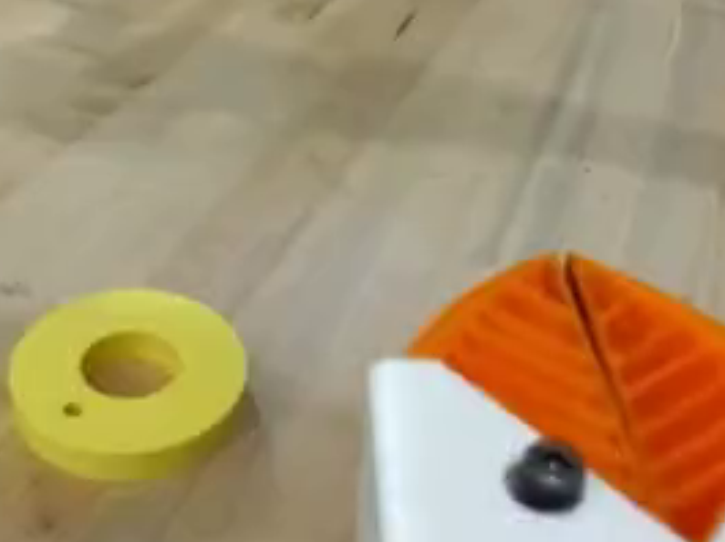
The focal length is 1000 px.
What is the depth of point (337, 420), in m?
0.384
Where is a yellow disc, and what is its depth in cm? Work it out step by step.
Location: (127, 365)
Opposite edges: (12, 384), (244, 384)
Apparent span = 244 - 12 = 232 px
Physical span ≈ 8.5 cm
Depth = focal length · physical span / apparent span = 1000 · 8.5 / 232 = 36.6 cm
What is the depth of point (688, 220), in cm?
52.6
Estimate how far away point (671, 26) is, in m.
0.737
